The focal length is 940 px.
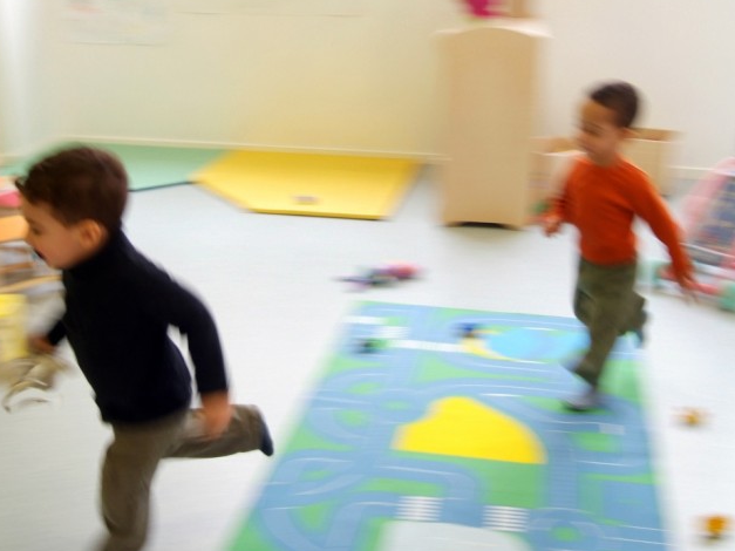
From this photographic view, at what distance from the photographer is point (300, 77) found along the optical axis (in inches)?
188

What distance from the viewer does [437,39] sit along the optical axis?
400cm

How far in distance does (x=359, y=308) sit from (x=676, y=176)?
2146mm

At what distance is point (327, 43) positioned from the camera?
4.69 metres

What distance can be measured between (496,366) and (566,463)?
19.7 inches

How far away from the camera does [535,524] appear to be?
82.1 inches

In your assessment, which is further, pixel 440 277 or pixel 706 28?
pixel 706 28

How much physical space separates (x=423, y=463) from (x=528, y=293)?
112cm

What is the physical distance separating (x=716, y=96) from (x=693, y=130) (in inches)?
7.3

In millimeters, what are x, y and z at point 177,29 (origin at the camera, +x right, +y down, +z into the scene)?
(-984, -1272, 4821)

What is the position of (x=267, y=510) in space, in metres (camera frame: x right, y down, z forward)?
(-0.23, 0.53, 2.13)

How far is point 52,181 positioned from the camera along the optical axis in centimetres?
163

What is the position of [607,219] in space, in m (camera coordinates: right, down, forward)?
(0.60, -0.14, 2.38)

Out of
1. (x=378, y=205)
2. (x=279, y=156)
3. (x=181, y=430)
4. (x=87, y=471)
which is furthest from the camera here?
(x=279, y=156)

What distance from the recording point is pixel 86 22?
16.1ft

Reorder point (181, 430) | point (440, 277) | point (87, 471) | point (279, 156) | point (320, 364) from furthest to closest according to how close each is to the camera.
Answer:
point (279, 156)
point (440, 277)
point (320, 364)
point (87, 471)
point (181, 430)

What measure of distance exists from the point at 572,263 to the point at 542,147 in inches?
32.6

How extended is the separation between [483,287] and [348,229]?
0.78m

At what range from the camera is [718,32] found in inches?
170

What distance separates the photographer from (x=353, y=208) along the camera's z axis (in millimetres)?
4072

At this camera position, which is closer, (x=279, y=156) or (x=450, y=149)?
(x=450, y=149)

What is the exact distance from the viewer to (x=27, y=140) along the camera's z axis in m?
4.89
